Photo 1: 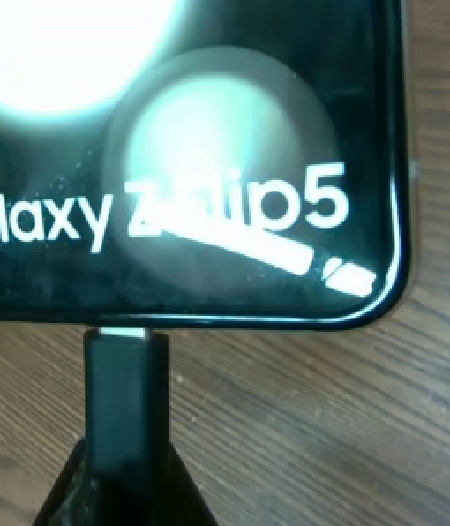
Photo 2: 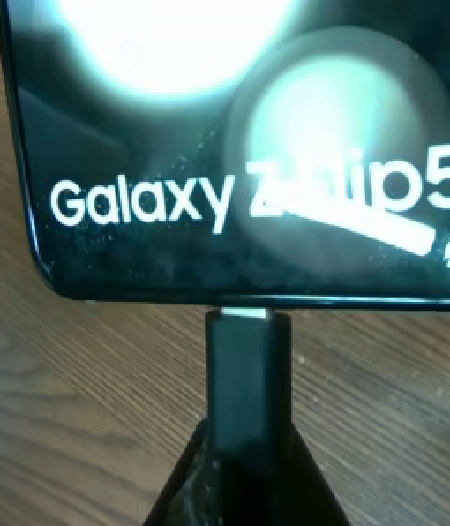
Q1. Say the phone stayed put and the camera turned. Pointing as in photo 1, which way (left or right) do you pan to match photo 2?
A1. Left

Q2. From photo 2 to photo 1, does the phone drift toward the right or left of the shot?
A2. Left

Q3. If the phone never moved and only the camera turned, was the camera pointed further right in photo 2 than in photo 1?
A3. No

